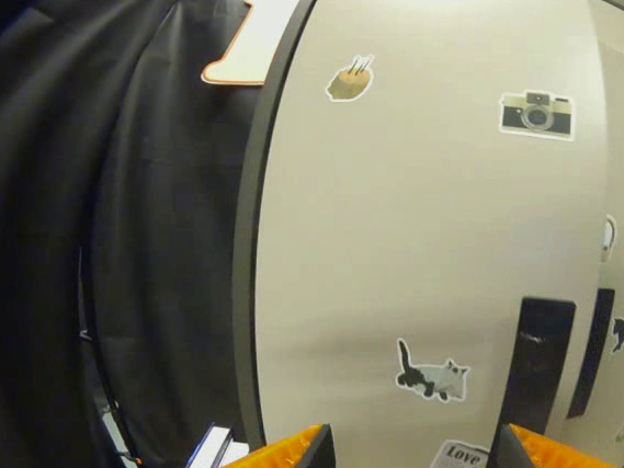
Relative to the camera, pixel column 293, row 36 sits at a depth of 291 millimeters.
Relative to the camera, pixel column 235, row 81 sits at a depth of 615 millimeters.
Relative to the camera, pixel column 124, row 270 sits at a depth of 627 millimeters.
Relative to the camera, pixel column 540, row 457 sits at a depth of 81 millimeters.
